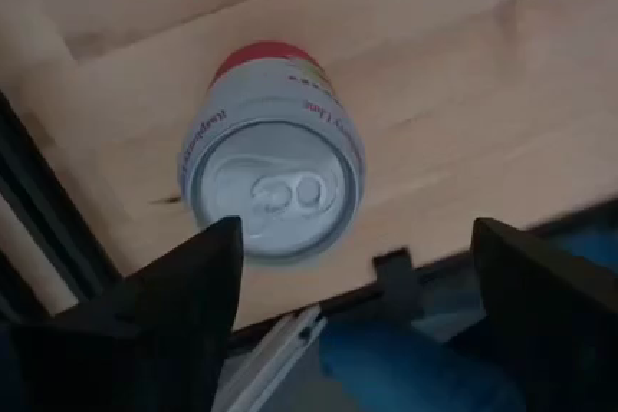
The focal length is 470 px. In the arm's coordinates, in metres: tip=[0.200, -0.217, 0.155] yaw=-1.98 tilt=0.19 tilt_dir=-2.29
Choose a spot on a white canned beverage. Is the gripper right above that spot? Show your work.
White canned beverage: at (272, 164)
Where the gripper would land: (335, 180)
Gap right in the picture ≈ -0.019 m
Gap up in the picture ≈ 0.007 m
Picture right, in the arm's axes = (cos(yaw), sin(yaw)) = (cos(-1.98), sin(-1.98)) = (-0.398, -0.917)
Picture up, in the arm's axes = (-sin(yaw), cos(yaw)) = (0.917, -0.398)
Move = gap right * picture right + gap up * picture up = -0.019 * (-0.398, -0.917) + 0.007 * (0.917, -0.398) = (0.014, 0.015) m
Goal = tip + move = (0.200, -0.217) + (0.014, 0.015) = (0.214, -0.202) m
Length of the move = sqrt(0.014^2 + 0.015^2) = 0.021 m
Lined up (within 0.02 m)? 0.021 >= 0.02, so no
